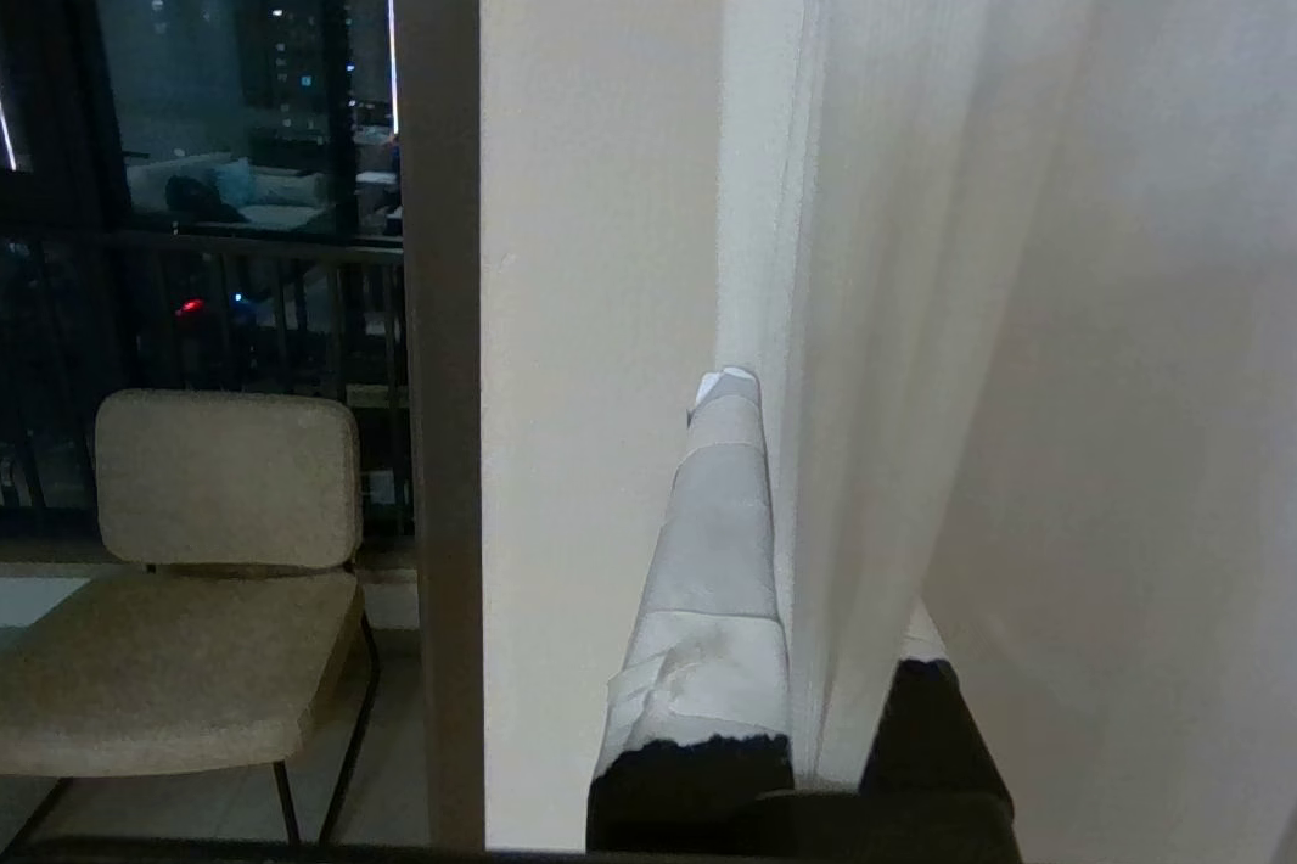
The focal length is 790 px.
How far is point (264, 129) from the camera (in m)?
1.625
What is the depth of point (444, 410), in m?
0.273
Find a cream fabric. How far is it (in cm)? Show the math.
Location: (228, 488)
Endpoints: (226, 563), (230, 394)
Span in the image = sqrt((230 - 226)^2 + (563 - 394)^2) = 169 px
Actual span: about 36.8 cm
Distance = focal length * actual span / span in the image = 790 * 36.8 / 169 = 172.0 cm
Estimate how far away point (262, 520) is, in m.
1.681
